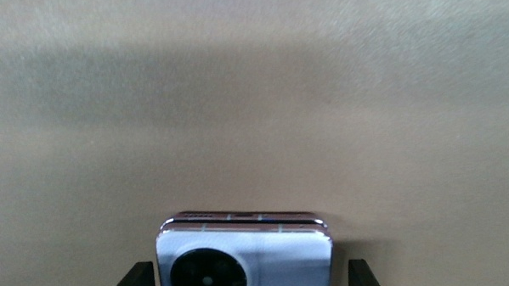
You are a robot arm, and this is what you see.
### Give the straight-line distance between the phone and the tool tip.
about 3.0 cm

